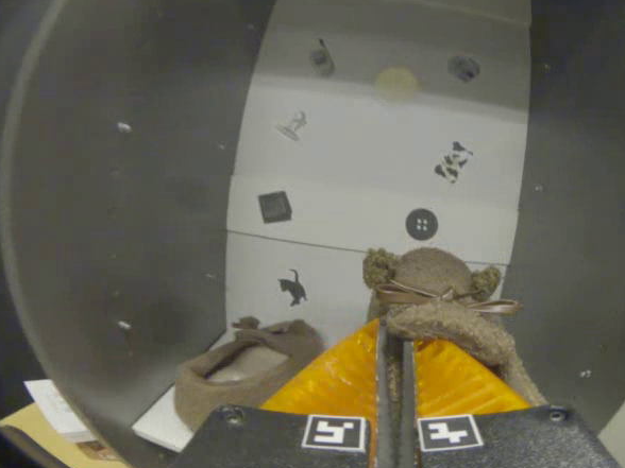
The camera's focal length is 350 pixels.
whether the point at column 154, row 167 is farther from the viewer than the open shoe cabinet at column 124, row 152 yes
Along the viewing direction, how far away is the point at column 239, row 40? About 32.2 cm from the camera.
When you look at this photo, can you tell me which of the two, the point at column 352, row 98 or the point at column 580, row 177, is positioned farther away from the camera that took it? The point at column 352, row 98, it's more distant.
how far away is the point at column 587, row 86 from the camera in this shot Around 20.7 cm.
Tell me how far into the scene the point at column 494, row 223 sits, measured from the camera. It's about 36.8 cm away.
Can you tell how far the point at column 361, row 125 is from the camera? The point at column 361, row 125 sits about 38.0 cm away.
